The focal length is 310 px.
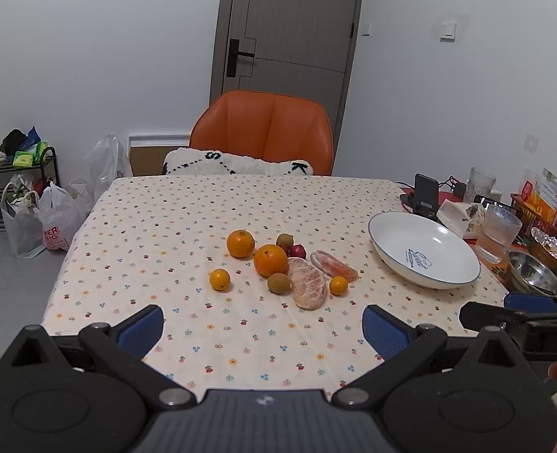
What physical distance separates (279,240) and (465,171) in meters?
0.995

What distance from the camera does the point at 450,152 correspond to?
110.9 cm

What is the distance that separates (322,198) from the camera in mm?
633

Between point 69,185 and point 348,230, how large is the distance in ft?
5.568

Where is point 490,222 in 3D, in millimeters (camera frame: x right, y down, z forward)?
(425, -11, 501)

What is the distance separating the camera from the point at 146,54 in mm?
1417

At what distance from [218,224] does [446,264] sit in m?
0.391

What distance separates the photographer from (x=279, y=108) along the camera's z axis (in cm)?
98.1

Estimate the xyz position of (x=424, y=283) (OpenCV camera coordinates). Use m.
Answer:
(0.203, 0.077, 0.381)

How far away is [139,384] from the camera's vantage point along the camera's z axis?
2.37 inches

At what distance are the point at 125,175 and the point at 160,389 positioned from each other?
5.792 ft

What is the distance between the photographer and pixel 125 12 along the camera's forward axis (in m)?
1.238

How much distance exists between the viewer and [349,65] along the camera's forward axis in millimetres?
1772

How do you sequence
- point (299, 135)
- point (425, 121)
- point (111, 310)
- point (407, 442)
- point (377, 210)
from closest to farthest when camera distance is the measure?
point (407, 442) < point (111, 310) < point (377, 210) < point (299, 135) < point (425, 121)

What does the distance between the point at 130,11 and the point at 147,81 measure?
1.505 feet

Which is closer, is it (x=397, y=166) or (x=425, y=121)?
(x=425, y=121)

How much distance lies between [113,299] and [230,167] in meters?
0.661

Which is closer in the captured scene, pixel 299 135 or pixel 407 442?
pixel 407 442

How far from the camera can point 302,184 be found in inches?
26.98

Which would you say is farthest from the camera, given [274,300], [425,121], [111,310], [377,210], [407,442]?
[425,121]

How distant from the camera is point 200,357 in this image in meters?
0.268

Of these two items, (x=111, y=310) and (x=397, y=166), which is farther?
(x=397, y=166)

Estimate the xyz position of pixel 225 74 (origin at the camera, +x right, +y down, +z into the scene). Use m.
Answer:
(-0.303, -0.893, 1.613)
